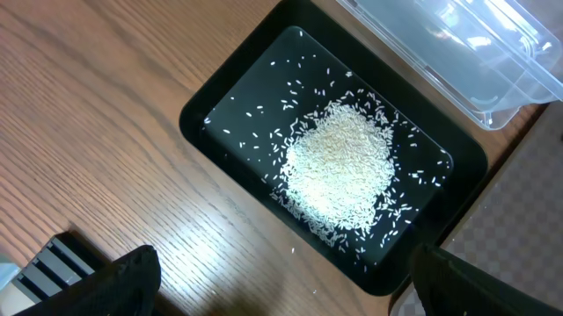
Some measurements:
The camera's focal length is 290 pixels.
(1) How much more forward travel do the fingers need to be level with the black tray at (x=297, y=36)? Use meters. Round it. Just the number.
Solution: 0.28
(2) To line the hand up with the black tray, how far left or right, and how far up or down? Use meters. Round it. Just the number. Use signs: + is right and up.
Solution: [+0.02, +0.05]
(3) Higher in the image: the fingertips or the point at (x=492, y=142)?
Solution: the point at (x=492, y=142)
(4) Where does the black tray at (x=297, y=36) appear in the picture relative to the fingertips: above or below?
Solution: above
